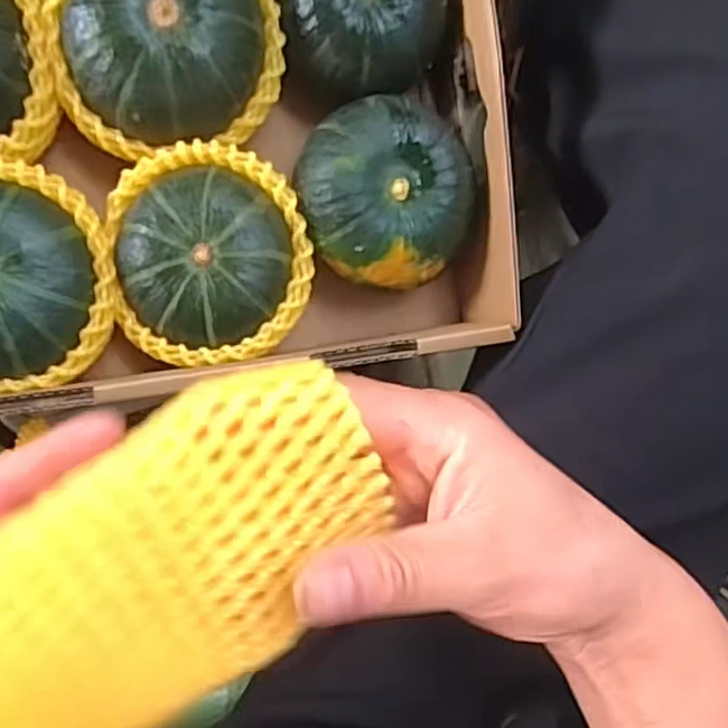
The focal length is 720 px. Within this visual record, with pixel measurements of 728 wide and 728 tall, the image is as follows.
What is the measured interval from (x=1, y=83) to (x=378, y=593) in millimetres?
337

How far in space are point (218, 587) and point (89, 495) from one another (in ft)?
0.14

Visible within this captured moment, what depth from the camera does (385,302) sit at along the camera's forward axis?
0.47 meters

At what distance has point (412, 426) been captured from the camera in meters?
0.21

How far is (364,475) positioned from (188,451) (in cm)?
5.2

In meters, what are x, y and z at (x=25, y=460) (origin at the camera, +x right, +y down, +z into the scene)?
(-0.109, 0.031, 0.221)

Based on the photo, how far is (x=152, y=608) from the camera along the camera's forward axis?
0.613 feet

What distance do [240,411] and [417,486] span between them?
61mm

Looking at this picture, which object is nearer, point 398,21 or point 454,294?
point 398,21

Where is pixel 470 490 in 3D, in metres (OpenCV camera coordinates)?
(0.031, 0.039, 0.216)

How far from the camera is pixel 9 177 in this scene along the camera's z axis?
1.259 feet

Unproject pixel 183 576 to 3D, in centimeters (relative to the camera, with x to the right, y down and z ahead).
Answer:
(-5.0, 5.9, 19.1)

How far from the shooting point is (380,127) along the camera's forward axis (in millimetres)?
405

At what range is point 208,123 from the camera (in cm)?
40.5

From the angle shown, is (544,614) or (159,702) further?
(544,614)

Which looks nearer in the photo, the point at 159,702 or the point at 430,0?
the point at 159,702

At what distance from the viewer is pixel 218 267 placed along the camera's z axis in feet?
1.28

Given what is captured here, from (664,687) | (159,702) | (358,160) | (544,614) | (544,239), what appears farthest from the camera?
(544,239)

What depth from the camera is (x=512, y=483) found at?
21.6cm

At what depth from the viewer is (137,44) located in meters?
0.38

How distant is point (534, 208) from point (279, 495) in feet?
1.37

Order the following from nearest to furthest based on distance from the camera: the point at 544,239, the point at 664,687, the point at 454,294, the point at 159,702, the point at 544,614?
the point at 159,702, the point at 544,614, the point at 664,687, the point at 454,294, the point at 544,239

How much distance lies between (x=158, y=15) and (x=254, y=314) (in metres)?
0.15
